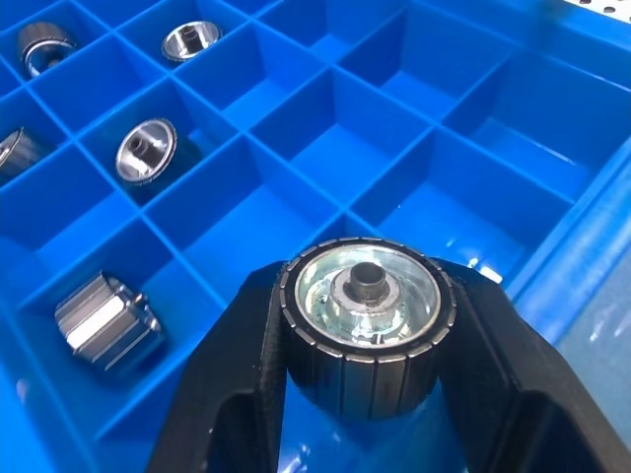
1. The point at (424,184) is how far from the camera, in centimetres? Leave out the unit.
17.2
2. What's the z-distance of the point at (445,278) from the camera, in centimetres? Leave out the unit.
7.9
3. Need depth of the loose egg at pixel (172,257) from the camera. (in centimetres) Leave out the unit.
can't see any loose egg
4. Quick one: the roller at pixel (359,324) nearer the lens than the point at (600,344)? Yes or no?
yes
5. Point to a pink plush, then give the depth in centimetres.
not in the image
